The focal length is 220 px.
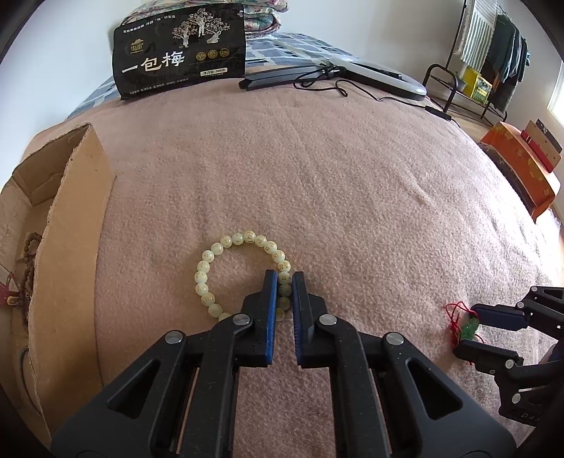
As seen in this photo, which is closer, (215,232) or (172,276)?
(172,276)

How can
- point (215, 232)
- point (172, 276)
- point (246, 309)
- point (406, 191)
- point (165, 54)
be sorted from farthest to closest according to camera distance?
point (165, 54) > point (406, 191) > point (215, 232) > point (172, 276) > point (246, 309)

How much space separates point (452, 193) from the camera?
18.5 centimetres

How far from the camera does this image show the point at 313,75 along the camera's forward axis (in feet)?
1.033

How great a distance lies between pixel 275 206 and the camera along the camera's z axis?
0.155 meters

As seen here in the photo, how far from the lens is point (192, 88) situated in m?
0.286

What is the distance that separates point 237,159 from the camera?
182 mm

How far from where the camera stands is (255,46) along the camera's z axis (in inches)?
23.83

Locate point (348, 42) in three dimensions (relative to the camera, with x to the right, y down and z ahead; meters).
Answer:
(0.481, -1.323, 1.138)

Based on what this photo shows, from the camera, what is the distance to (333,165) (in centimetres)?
18.6

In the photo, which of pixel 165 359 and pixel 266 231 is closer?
pixel 165 359

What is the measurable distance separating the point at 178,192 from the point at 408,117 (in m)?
0.350

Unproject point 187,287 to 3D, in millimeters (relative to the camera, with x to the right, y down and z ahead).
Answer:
(-56, 39, 116)

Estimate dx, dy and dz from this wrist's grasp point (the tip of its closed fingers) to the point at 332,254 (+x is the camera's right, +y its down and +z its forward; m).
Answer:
(0.032, -0.014, 0.005)

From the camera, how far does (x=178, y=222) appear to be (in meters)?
0.142

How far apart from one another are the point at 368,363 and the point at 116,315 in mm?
142

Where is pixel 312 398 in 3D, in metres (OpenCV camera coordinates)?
(0.016, 0.092, 0.085)

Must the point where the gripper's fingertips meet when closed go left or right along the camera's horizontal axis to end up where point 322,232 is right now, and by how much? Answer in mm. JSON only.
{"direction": "right", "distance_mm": 27}

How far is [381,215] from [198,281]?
0.455 ft

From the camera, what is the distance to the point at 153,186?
0.524 feet

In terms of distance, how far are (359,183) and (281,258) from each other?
3.88 inches

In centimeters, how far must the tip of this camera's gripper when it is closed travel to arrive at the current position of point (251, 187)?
7.4

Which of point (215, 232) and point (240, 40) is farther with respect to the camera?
point (240, 40)

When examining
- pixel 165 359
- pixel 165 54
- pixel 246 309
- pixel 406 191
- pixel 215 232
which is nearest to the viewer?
pixel 165 359

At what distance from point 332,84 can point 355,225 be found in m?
0.303

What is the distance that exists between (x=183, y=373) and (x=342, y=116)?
0.950ft

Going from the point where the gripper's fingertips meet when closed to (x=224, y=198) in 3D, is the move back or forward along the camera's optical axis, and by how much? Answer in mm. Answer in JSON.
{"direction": "forward", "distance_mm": 26}
